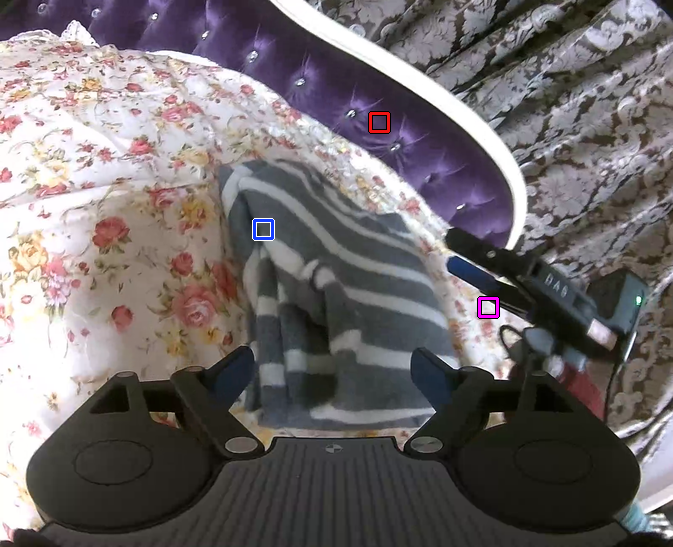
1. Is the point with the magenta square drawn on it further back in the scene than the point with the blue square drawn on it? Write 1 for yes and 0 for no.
1
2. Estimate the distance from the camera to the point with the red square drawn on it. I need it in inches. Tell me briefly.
18 in from the camera.
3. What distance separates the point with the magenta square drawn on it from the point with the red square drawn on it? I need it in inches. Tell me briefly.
Roughly 14 in.
